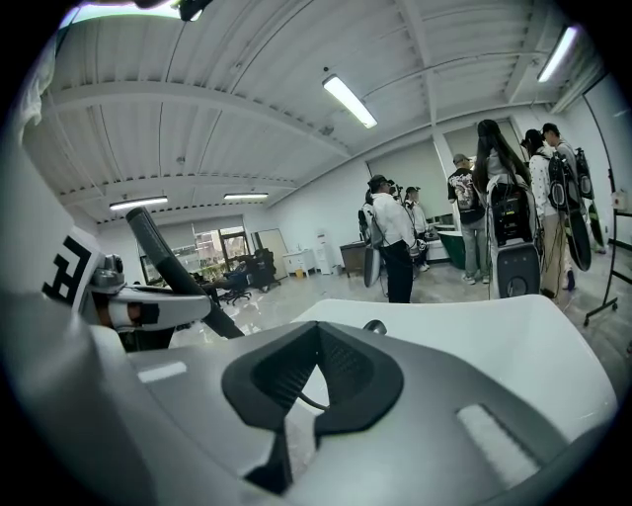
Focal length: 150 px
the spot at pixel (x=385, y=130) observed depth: 238.9cm
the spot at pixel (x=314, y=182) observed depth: 393.6cm
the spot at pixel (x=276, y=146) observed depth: 232.5cm
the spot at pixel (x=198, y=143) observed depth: 156.6cm
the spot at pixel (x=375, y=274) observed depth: 141.6cm
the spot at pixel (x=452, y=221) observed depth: 248.7cm
